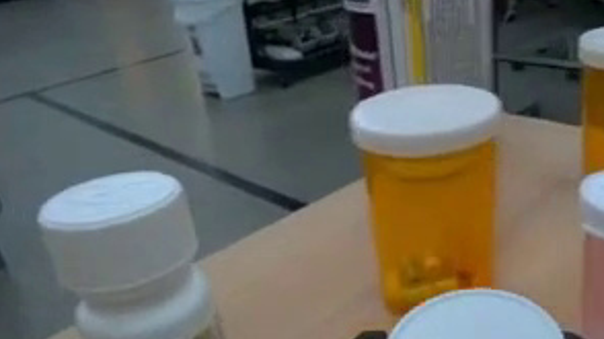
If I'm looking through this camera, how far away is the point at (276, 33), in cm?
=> Around 393.0 cm.
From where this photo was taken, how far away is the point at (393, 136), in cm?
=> Somewhere near 18.8 cm.
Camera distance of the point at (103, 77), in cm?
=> Its depth is about 466.3 cm.
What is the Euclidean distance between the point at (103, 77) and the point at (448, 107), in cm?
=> My estimate is 468.3 cm.
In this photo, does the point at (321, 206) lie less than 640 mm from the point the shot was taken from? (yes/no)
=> Yes.
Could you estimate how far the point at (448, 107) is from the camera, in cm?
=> Approximately 19.7 cm.
